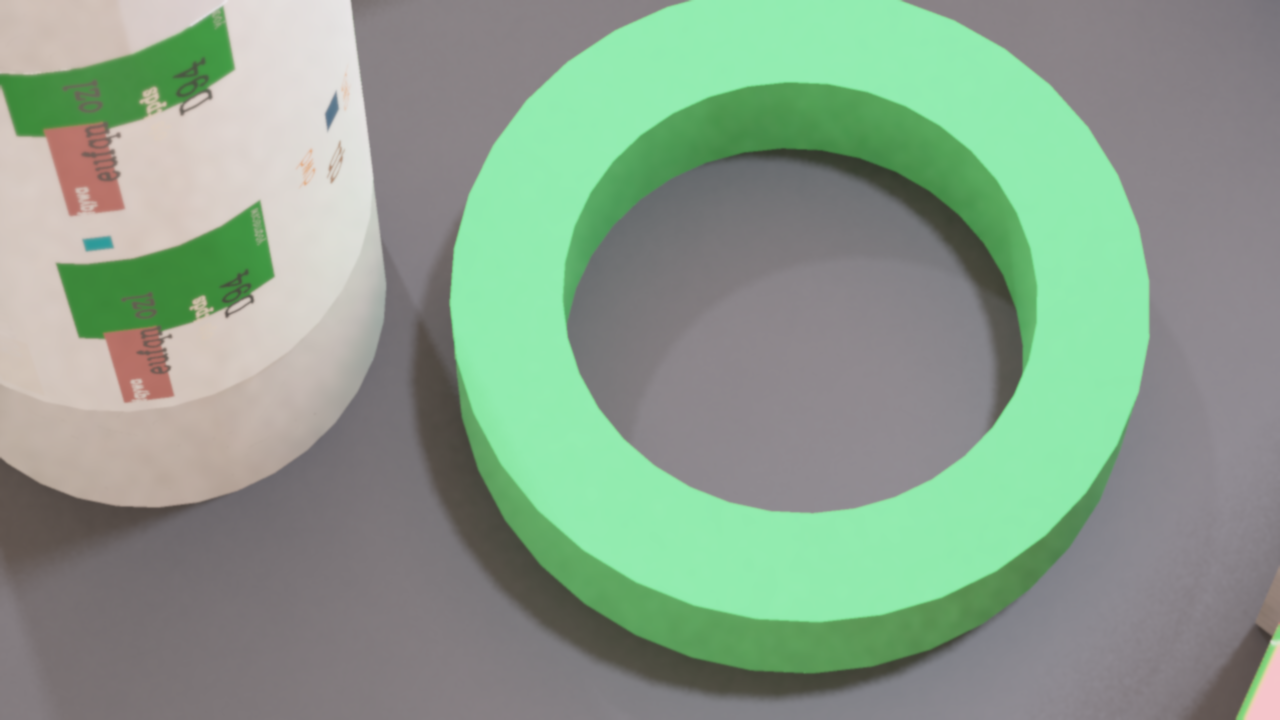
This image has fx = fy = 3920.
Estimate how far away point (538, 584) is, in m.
0.63
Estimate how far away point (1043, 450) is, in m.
0.62
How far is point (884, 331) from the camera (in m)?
0.65
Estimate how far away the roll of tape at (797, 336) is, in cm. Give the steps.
True span ~ 11.0 cm
Endpoints: (454, 336), (1148, 336)
Apparent span = 1148 - 454 = 694 px
Depth = focal length * true span / apparent span = 3920 * 11.0 / 694 = 62.1 cm
